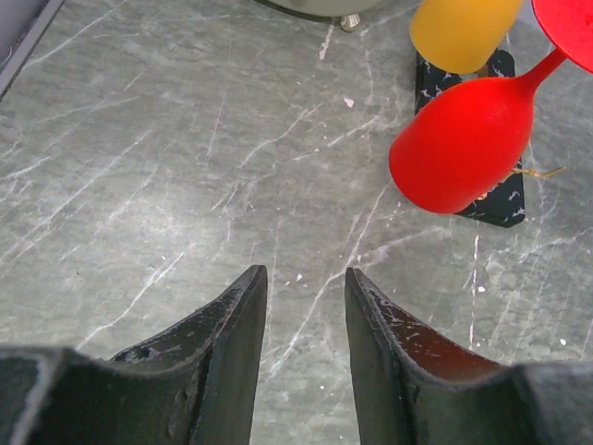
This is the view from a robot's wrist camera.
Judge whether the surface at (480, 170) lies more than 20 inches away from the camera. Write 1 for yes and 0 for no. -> 0
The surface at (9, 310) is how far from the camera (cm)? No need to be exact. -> approximately 34 centimetres
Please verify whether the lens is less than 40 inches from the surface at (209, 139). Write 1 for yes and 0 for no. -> 1
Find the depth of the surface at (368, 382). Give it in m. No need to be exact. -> approximately 0.09 metres
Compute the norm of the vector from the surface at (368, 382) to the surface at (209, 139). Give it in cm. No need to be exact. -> approximately 38 centimetres
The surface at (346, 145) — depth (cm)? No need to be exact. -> approximately 48 centimetres
